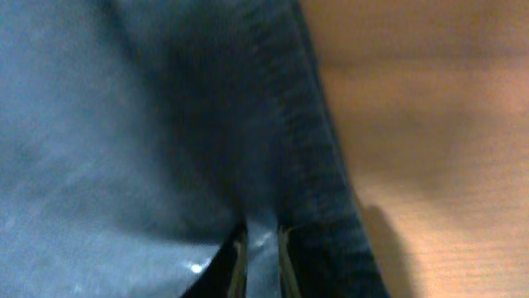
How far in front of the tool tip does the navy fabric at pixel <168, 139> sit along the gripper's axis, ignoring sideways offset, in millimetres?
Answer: 11 mm
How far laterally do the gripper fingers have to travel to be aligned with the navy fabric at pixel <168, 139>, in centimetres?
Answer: left: 3.1 cm
